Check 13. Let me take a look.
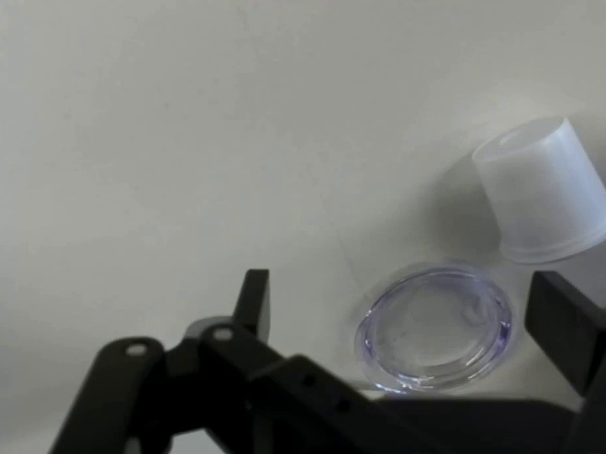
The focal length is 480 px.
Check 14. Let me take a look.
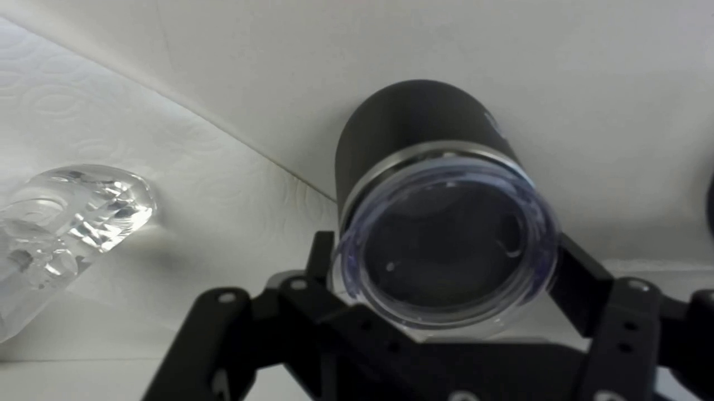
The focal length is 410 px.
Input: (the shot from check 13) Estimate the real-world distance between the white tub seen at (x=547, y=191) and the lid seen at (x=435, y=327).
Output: About 10.3 centimetres.
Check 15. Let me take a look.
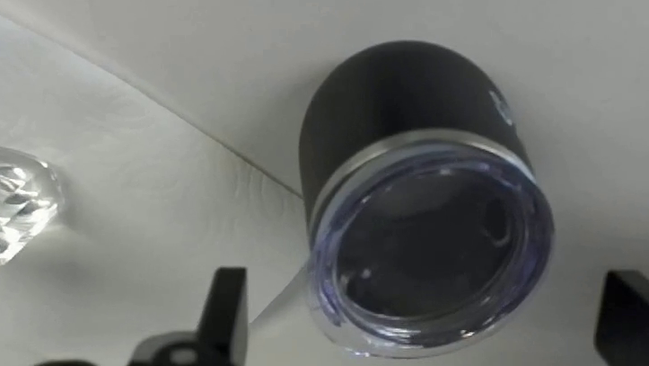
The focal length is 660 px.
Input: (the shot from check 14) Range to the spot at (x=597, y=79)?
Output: About 24.0 centimetres.
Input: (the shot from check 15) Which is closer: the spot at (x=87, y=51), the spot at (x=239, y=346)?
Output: The spot at (x=239, y=346).
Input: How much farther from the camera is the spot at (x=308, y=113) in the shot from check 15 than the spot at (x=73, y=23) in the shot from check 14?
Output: 8.3 centimetres.
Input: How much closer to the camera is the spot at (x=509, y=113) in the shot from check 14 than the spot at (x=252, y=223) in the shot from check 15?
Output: 9.5 centimetres.
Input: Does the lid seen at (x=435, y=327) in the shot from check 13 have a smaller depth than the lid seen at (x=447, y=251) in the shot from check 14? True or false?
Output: False.
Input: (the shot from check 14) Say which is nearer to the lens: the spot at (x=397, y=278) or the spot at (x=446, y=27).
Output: The spot at (x=397, y=278).
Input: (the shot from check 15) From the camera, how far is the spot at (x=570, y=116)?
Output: About 32.3 centimetres.
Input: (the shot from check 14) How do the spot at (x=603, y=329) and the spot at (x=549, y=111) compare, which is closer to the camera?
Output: The spot at (x=603, y=329).
